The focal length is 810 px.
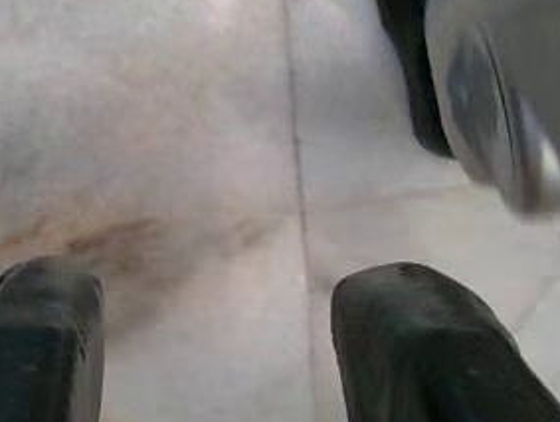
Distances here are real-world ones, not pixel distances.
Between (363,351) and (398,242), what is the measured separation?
1.822 ft

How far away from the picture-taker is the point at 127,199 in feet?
1.99

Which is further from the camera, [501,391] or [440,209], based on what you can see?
[440,209]

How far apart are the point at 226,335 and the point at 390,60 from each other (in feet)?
0.81

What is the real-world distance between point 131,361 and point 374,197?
0.23m

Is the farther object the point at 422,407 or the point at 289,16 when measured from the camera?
the point at 289,16

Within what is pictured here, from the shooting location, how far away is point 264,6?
1.900 ft

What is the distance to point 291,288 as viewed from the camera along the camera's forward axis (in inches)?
25.26

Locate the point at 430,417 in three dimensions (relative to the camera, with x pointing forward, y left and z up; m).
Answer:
(0.070, -0.013, -0.017)

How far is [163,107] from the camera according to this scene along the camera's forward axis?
591 millimetres

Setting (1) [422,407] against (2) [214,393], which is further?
(2) [214,393]

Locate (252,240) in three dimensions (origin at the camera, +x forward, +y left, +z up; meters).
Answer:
(0.627, 0.023, -0.023)

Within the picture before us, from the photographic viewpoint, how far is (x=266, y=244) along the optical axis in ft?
2.06

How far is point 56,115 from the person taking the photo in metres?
0.58

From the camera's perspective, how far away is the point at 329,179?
0.62 meters

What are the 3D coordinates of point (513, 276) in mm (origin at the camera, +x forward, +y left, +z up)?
(657, -180, -52)

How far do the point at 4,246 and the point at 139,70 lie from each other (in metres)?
0.17

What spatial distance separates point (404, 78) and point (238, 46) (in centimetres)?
12.3

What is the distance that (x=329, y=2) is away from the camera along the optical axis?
58.4 centimetres

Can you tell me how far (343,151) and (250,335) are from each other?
16.4 centimetres

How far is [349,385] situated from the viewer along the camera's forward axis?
0.10 meters
